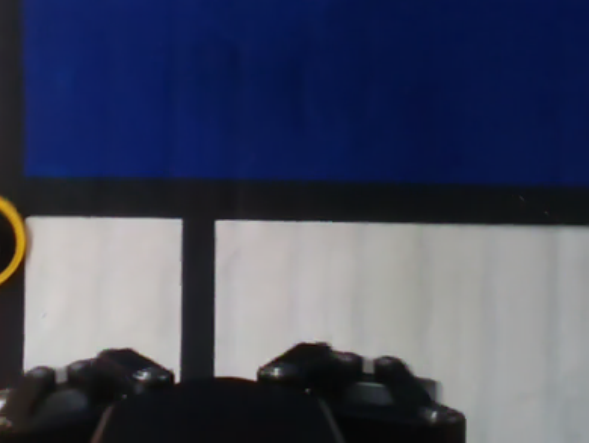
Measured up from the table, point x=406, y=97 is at 0.0cm.
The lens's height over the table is 42.7cm.
